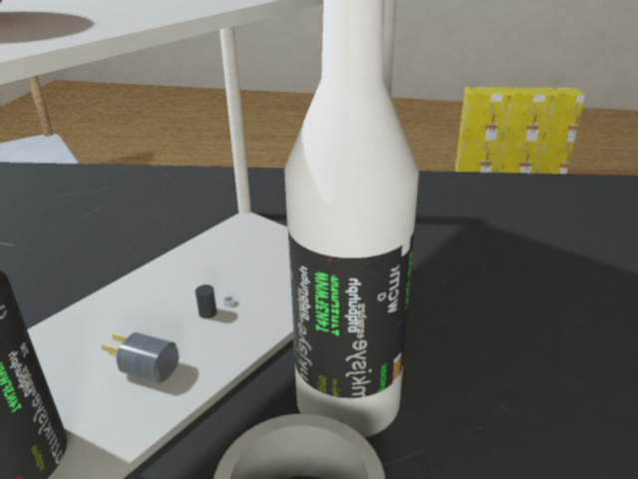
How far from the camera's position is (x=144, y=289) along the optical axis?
1.730 ft

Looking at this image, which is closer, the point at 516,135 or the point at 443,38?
the point at 516,135

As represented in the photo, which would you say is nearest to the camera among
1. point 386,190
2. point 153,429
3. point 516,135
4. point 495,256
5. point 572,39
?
point 386,190

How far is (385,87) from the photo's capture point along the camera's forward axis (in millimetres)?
296

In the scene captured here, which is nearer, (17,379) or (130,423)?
(17,379)

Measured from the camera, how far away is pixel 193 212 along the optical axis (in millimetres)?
668

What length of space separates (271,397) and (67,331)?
0.188m

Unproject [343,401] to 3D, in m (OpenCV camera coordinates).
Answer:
(0.016, 0.106, 0.373)

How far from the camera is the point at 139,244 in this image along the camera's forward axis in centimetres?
60.9

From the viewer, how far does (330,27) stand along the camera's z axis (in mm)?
276

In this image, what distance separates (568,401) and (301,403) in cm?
19.5

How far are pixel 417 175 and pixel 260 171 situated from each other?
0.467 m

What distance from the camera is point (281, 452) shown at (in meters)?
0.353

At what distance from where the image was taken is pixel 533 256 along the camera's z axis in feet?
1.892

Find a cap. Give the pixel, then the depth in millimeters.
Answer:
[205,301], 480 millimeters

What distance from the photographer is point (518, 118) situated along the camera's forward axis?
185.9 cm

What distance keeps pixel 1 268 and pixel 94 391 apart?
0.232 m

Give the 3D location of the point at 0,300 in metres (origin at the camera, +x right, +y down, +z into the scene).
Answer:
(-0.167, 0.032, 0.300)
